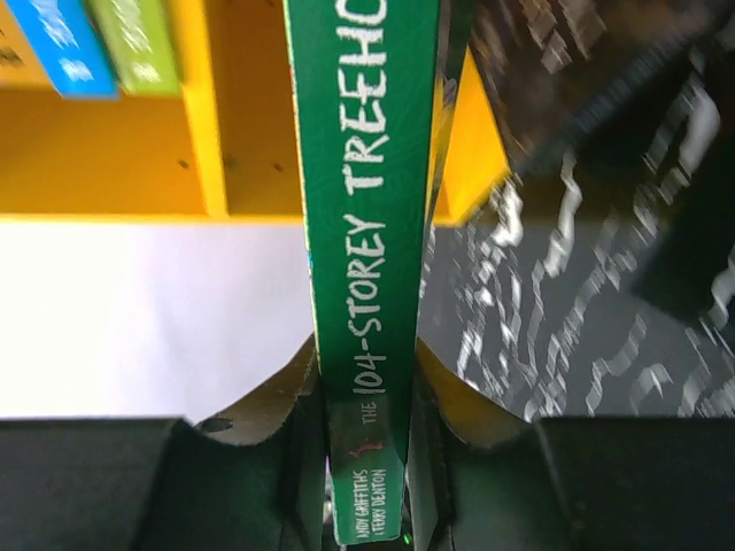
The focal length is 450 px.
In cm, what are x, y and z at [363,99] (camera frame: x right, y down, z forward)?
(-0.1, -2.6, 6.5)

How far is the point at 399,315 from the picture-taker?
8.7 cm

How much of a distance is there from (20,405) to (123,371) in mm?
149

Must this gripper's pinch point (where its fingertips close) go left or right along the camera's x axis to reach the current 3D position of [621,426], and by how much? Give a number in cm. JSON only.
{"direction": "right", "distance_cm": 2.0}

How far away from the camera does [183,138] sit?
1.026ft

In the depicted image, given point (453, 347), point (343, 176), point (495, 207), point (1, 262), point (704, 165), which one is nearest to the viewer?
point (343, 176)

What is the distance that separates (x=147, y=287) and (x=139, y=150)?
0.32 m

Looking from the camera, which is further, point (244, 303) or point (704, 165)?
point (244, 303)

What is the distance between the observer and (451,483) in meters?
0.05

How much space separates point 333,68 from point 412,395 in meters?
0.07

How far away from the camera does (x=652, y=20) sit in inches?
5.86

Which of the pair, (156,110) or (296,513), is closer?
(296,513)

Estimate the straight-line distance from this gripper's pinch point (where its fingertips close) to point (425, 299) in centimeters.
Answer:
29.8

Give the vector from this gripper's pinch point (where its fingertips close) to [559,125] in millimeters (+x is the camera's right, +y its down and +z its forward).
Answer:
(83, -87, 45)

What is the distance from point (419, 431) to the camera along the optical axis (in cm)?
8.7

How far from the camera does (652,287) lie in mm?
189

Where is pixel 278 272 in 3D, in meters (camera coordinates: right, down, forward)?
(-0.128, -0.011, 0.614)

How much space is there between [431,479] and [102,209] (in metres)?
0.29

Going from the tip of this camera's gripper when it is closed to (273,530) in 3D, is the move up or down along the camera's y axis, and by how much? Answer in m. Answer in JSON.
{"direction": "down", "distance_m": 0.017}

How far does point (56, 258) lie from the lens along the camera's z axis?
537 mm

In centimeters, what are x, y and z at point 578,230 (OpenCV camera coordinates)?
(10.7, -2.6, 23.2)

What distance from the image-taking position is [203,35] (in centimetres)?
16.6

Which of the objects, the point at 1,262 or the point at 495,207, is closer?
the point at 495,207

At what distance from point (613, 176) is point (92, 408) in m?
0.72

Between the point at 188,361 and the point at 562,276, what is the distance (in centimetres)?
55.7

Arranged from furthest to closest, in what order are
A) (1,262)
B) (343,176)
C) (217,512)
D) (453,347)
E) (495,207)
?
1. (1,262)
2. (453,347)
3. (495,207)
4. (343,176)
5. (217,512)

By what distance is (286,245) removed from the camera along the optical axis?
0.60 meters
